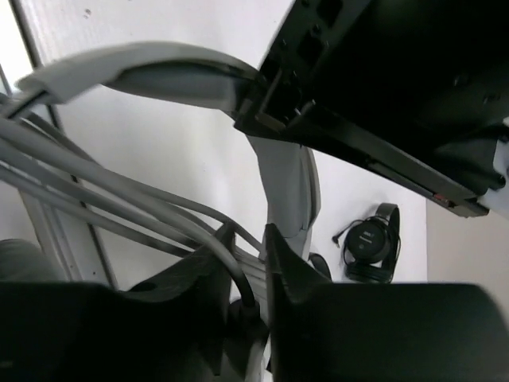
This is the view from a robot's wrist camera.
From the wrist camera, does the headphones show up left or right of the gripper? Right.
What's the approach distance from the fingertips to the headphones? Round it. About 18 centimetres.
